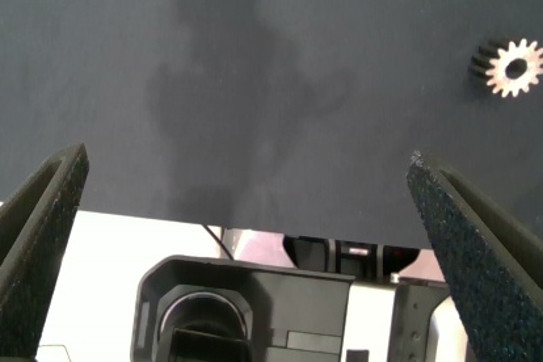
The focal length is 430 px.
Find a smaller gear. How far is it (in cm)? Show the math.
Position in the image: (508, 62)
Endpoints: (507, 39), (509, 95)
Size in the image = √((509 - 507)² + (95 - 39)²) = 56 px
Physical size ≈ 4.1 cm
Depth = focal length × physical size / size in the image = 430 × 4.1 / 56 = 31.5 cm
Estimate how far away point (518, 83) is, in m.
0.313
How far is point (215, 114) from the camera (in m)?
0.356
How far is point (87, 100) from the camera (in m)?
0.354
